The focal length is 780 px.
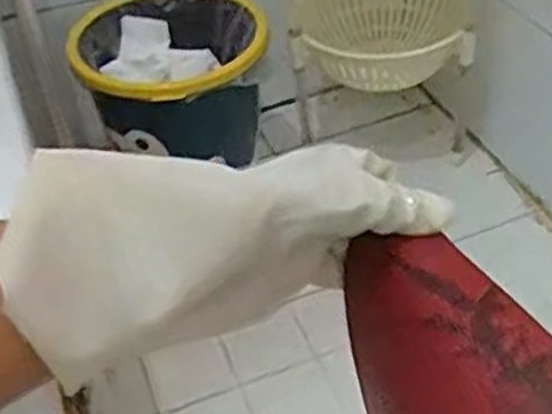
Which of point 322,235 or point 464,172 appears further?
point 464,172

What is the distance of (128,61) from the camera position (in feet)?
3.617

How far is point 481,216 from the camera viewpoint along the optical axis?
47.75 inches

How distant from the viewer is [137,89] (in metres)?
0.914

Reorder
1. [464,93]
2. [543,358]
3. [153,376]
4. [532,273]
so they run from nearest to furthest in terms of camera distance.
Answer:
[543,358] → [153,376] → [532,273] → [464,93]

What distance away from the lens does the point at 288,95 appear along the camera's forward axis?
131.7cm

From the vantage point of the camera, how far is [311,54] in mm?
1131

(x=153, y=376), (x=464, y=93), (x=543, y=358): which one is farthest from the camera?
(x=464, y=93)

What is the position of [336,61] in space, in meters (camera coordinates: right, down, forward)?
(0.082, -0.196, 1.057)

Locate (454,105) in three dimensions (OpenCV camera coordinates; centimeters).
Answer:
(26.5, -15.0, 116.2)

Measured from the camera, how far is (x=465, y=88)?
114.8cm

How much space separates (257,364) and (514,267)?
376mm

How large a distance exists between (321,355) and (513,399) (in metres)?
0.579

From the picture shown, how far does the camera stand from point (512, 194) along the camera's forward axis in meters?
1.205

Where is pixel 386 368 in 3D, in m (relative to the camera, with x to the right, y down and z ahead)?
(0.063, 0.092, 0.443)

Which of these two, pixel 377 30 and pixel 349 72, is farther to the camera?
pixel 377 30

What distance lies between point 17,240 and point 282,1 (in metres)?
1.019

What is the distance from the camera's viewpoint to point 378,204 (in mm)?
410

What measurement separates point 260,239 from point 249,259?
1.1cm

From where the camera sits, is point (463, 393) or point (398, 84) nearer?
point (463, 393)

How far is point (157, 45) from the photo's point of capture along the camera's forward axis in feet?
3.628

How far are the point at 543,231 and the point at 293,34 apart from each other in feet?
1.445

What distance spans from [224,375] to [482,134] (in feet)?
1.809
